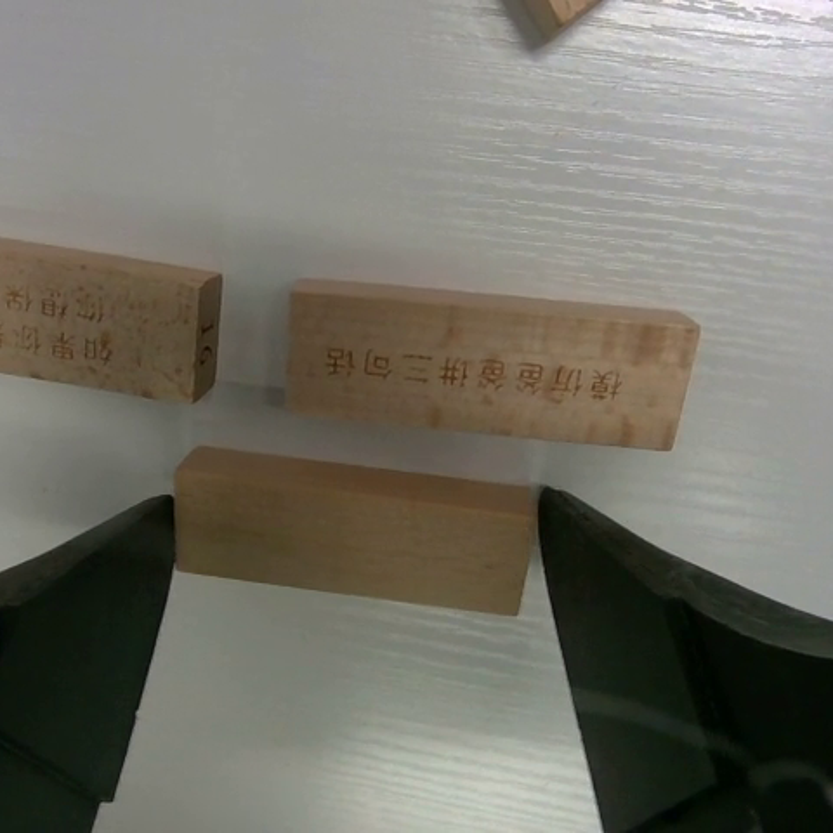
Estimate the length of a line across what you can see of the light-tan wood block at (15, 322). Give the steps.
Physical size ≈ 2.6 cm
Endpoints: (7, 372), (28, 244)
Size in pixels = sqrt((28 - 7)^2 + (372 - 244)^2) = 130 px
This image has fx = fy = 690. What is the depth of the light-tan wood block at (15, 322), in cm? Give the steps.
Depth = focal length * physical size / size in pixels = 690 * 2.6 / 130 = 13.8 cm
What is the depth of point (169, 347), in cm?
13.2
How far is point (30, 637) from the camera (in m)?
0.088
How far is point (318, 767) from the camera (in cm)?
18.2
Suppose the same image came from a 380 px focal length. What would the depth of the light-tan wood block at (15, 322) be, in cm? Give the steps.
Depth = focal length * physical size / size in pixels = 380 * 2.6 / 130 = 7.6 cm
